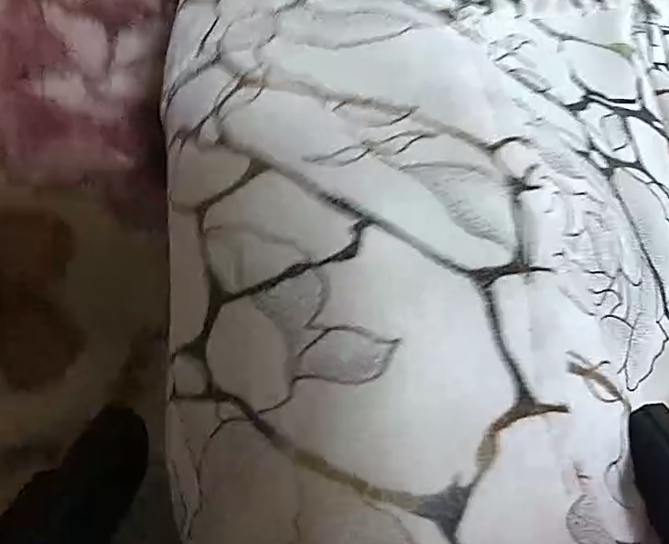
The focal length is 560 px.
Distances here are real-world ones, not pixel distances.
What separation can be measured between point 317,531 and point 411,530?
0.013m

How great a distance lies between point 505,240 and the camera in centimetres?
9.0

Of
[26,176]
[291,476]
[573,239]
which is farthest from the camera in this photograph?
[26,176]

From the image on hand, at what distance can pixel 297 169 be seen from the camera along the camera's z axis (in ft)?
0.312

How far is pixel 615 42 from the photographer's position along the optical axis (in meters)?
0.126

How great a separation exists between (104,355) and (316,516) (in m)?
0.081

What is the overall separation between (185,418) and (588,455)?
6.7 cm

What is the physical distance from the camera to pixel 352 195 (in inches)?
3.59

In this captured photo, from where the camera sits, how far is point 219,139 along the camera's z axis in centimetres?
10.6

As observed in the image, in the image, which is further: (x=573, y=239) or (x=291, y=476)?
(x=573, y=239)

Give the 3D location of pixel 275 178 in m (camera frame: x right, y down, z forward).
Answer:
(-0.010, -0.016, 0.098)

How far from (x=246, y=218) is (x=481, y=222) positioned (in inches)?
1.57

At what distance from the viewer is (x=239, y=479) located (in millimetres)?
78

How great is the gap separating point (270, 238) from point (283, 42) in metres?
0.046

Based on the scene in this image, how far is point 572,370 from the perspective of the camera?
0.086m

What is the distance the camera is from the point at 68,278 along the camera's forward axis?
0.434 feet

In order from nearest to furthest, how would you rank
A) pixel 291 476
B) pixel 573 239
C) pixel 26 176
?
pixel 291 476
pixel 573 239
pixel 26 176

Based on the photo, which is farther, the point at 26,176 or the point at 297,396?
the point at 26,176

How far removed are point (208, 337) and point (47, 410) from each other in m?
0.057

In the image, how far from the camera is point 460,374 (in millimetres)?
81

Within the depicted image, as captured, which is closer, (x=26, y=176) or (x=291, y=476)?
(x=291, y=476)

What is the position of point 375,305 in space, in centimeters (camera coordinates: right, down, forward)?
(0.6, 0.5, 8.6)

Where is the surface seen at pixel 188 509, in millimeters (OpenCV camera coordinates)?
(-25, 39, 85)
